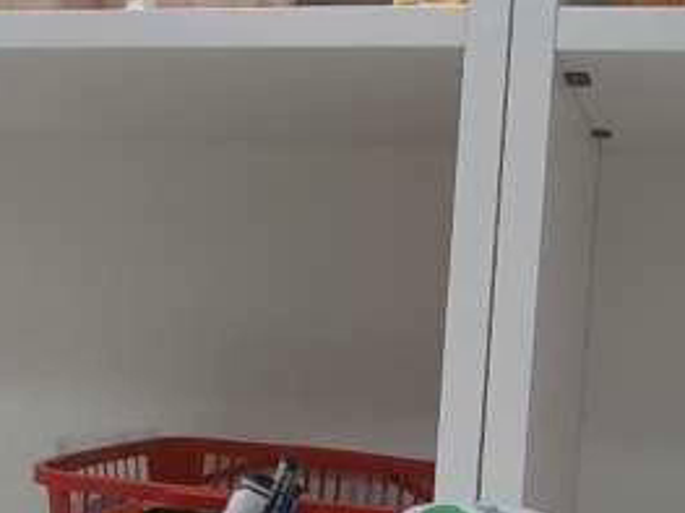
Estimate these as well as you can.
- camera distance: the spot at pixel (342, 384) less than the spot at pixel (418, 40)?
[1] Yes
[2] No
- [2] No
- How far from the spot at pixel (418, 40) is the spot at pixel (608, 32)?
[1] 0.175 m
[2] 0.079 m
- [2] 0.079 m
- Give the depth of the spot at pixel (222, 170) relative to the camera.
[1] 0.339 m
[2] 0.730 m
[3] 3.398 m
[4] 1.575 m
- [2] 0.730 m
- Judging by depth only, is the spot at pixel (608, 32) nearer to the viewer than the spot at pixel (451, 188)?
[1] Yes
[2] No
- [1] Yes
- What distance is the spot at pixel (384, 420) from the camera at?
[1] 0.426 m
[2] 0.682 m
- [2] 0.682 m
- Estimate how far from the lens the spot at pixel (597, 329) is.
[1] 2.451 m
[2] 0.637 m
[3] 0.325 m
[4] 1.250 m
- [2] 0.637 m
